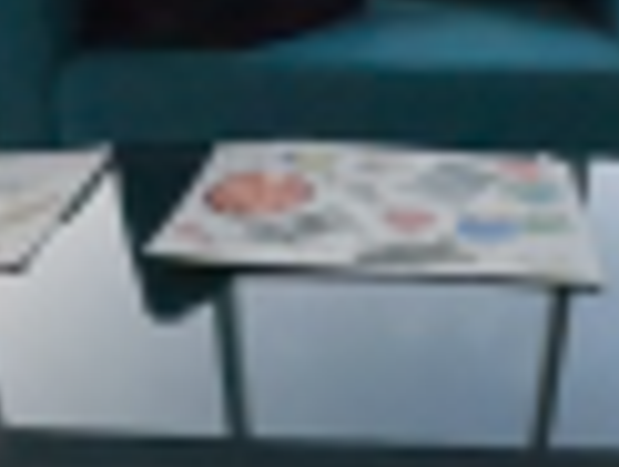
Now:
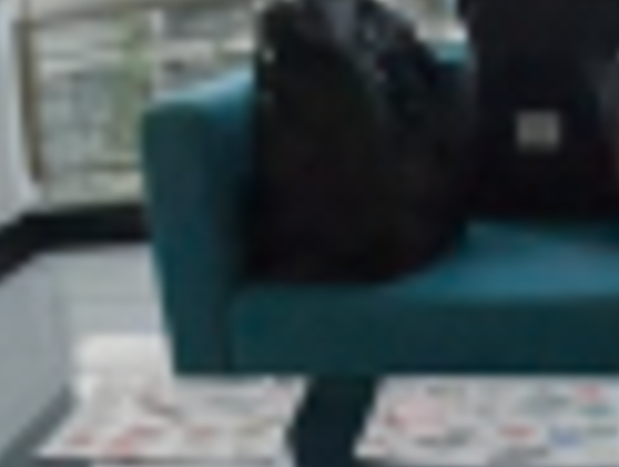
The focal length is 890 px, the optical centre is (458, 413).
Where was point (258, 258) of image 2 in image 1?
[98, 18]
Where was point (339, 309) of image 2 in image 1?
[194, 78]
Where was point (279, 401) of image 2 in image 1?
[64, 178]
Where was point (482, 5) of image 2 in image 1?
out of view
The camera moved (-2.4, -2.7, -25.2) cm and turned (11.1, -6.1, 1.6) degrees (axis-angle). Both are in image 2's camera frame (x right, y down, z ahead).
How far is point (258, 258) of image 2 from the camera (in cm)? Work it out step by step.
Match in image 1: (98, 18)
Lens distortion: too large to triangulate
Depth ≈ 119.2 cm
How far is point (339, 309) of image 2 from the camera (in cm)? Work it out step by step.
Match in image 1: (194, 78)
Lens distortion: too large to triangulate
Depth ≈ 111.5 cm
